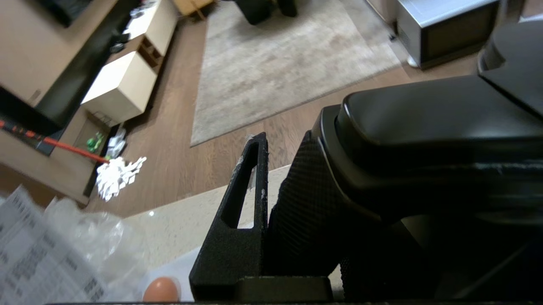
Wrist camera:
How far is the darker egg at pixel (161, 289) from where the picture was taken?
0.36 m.
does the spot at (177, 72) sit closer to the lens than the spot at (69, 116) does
No.
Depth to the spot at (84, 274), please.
0.37 m.
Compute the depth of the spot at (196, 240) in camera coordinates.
0.43 m.
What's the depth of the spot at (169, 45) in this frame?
3.58 m.
